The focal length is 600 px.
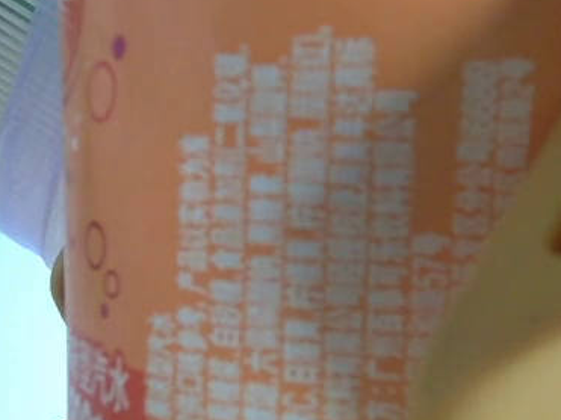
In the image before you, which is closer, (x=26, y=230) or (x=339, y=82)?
(x=339, y=82)

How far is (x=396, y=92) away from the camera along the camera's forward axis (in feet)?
0.138

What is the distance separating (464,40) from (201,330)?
0.029 metres

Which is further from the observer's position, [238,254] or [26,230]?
[26,230]

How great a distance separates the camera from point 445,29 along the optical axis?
0.041 m

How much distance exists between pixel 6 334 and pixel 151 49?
26.08 inches

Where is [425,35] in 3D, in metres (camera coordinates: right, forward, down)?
(0.010, 0.041, -0.012)

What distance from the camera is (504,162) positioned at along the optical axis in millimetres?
42

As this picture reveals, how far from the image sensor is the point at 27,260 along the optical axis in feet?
2.222

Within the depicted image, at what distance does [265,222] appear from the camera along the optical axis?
45 mm

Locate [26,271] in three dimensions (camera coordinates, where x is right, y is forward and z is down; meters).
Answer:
(-0.274, 0.672, 0.067)

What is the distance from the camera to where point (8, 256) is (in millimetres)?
673

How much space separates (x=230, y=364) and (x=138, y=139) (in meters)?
0.020

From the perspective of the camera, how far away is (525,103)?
4.2 cm

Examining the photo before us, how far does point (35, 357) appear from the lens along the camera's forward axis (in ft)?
2.084

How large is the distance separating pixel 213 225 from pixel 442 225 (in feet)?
0.057

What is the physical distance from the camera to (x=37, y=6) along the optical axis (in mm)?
255

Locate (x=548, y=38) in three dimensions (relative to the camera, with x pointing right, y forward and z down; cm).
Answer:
(2.0, 4.2, -1.3)

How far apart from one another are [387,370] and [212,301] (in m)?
0.014
